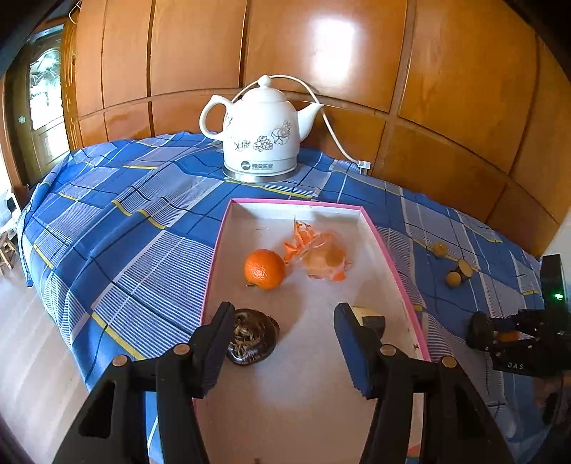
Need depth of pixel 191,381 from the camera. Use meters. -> ~0.062 meters
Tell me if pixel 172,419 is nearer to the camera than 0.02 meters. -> no
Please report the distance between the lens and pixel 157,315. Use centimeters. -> ~18.1 centimeters
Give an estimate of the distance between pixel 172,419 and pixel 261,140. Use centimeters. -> ~36.9 centimeters
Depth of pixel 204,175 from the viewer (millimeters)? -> ~392 millimeters
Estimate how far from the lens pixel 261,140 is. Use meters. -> ~0.331 meters
